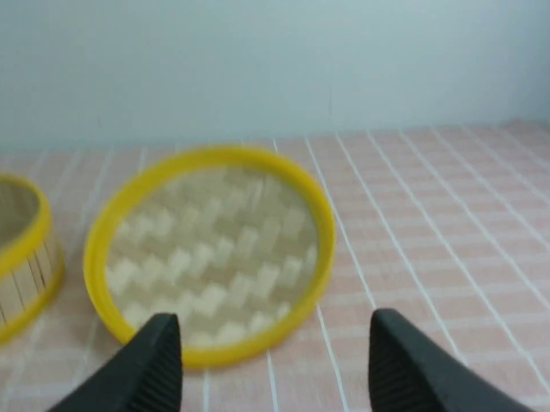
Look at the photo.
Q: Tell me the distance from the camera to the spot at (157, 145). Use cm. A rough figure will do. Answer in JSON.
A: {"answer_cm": 78}
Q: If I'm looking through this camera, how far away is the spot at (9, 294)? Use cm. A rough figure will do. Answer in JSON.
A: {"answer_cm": 42}
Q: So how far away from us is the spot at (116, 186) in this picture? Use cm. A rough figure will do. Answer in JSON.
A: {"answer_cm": 67}
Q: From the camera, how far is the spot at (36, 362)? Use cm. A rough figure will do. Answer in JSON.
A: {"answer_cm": 40}
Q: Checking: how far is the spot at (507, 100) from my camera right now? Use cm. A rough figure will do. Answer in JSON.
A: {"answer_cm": 80}
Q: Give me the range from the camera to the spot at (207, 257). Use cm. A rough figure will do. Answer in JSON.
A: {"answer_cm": 48}
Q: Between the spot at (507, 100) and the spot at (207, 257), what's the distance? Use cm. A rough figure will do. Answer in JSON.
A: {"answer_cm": 55}
